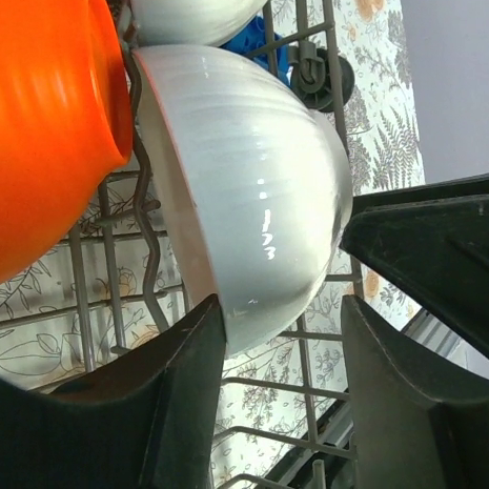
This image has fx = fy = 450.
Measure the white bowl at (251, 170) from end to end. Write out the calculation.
Real size ≈ 9.6 cm
Edge pixels: (217, 48), (291, 321)
Apparent size = √((291 - 217)² + (321 - 48)²) = 283 px
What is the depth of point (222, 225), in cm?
13.0
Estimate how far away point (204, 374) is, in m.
0.104
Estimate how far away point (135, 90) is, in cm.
13.9
